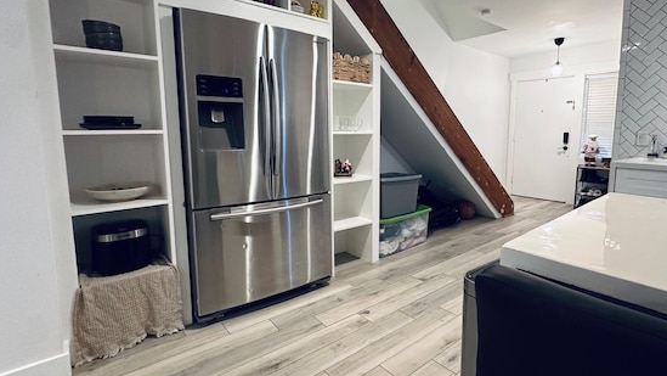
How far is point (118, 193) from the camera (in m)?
1.796
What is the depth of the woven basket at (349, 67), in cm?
272.3
